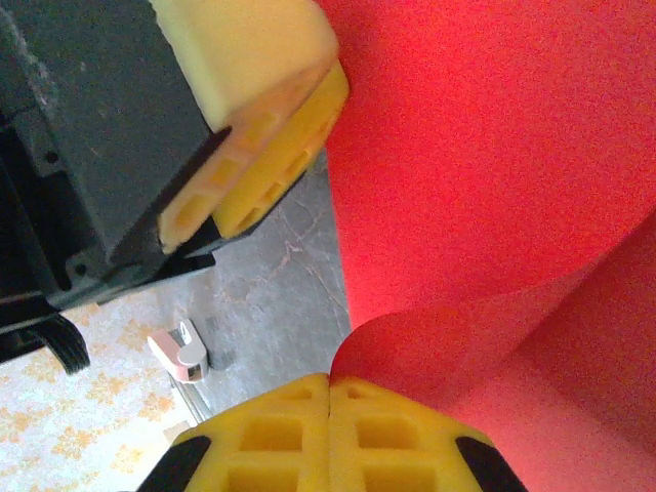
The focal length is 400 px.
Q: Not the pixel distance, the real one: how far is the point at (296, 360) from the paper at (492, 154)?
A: Approximately 5.9 in.
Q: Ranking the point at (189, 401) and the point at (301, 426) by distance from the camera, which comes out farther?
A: The point at (189, 401).
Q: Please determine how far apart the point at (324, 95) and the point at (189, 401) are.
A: Approximately 21.7 in.
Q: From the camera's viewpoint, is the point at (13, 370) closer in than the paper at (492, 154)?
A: Nope.
